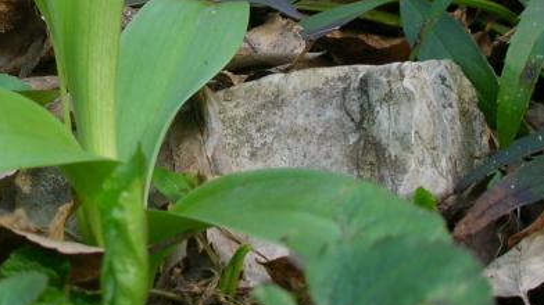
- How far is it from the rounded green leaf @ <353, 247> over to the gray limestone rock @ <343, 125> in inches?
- about 6.1 inches
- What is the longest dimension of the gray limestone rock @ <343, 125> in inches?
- about 4.0 inches
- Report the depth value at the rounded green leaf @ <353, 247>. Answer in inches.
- about 14.0 inches
